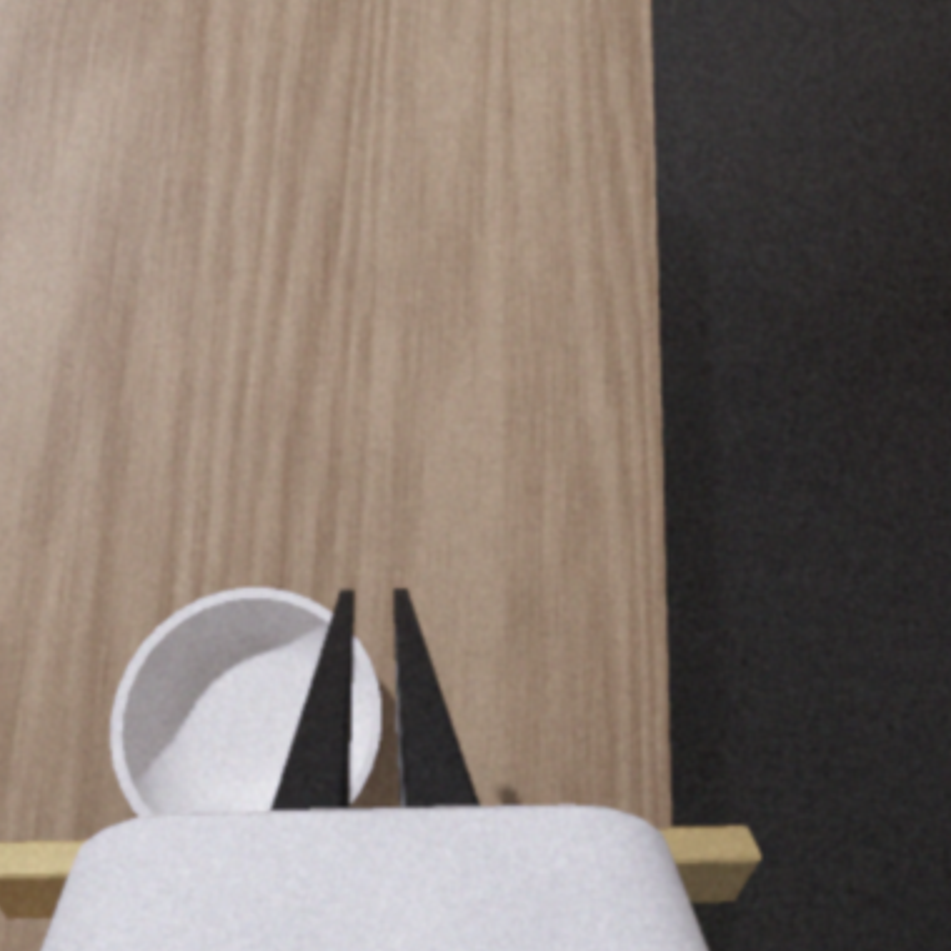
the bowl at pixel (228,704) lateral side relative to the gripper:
left
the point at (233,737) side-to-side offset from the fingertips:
4.8 centimetres left
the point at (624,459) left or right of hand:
right
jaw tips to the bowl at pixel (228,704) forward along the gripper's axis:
2.0 centimetres
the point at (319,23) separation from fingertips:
25.2 centimetres
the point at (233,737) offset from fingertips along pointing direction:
1.3 centimetres
